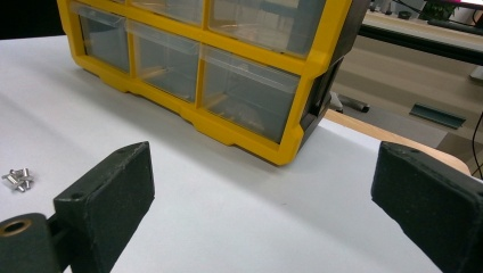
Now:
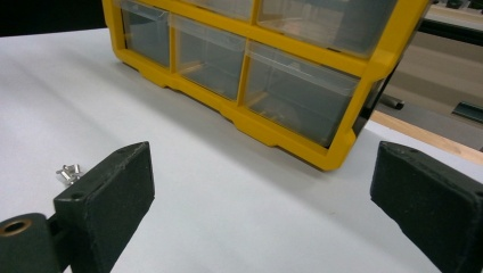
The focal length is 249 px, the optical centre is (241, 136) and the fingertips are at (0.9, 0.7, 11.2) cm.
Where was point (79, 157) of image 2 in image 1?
[29, 161]
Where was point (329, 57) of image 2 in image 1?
[273, 58]
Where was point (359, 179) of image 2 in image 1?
[311, 172]
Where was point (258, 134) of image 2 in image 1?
[216, 134]
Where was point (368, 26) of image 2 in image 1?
[304, 29]
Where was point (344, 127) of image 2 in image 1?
[291, 123]
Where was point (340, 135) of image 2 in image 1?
[288, 131]
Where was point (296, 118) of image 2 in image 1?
[254, 118]
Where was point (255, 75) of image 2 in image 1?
[213, 79]
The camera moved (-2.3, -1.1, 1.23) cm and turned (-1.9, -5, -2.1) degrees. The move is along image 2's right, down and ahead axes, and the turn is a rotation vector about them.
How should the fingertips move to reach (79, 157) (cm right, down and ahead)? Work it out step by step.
In image 1: (29, 161)
Lens distortion: small, but the point shifts too little to triangulate reliably
Depth by eye: about 23.2 cm
Right of the camera = (x - centre x) * depth / focal length = (79 - 241) * 23.2 / 249 = -15.1 cm
Down from the camera = (y - centre y) * depth / focal length = (157 - 136) * 23.2 / 249 = 2.0 cm
From the fingertips = (right, down, depth) - fingertips = (-15.1, 2.0, 23.2) - (0.9, 0.7, 11.2) = (-16.0, 1.3, 12.0) cm
Is that point where the fingertips would close? no
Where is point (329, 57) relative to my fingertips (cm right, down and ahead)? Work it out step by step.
In image 1: (273, 58)
Lens distortion: small
Without the rotation = (273, 58) rotated by (1.9, 5, 2.1) degrees = (299, 49)
Shift in x = 299 - 329 = -30 px
Pixels from centre = 299 - 241 = 58 px
Depth = (focal length * move right - pixels from centre * move ahead) / shift = (249 * (-2.3) - 58 * 1.23) / (-30) = (-572.7 - 71.34) / (-30) = -644.04 / (-30) = 21.5 cm
Right of the camera = (x - centre x) * depth / focal length = (329 - 241) * 21.5 / 249 = 7.6 cm
Down from the camera = (y - centre y) * depth / focal length = (57 - 136) * 21.5 / 249 = -6.8 cm
From the fingertips = (right, down, depth) - fingertips = (7.6, -6.8, 21.5) - (0.9, 0.7, 11.2) = (6.7, -7.5, 10.3) cm
Is that point where the fingertips would close? no
